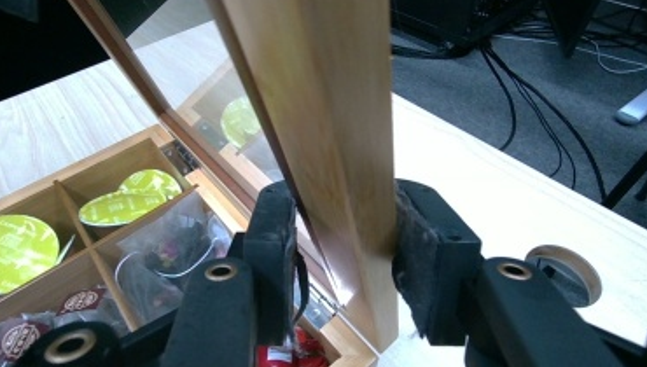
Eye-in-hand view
- From where this photo was taken, how far away is the spot at column 425, row 60, in centimetres?
- 164.4 centimeters.
- Which of the spot at column 623, row 173 and the spot at column 319, row 165 is at the greater distance from the camera?
- The spot at column 623, row 173.
- Is the gap between the camera and the spot at column 63, row 228 smaller than 20 centimeters? True or false?
- False.
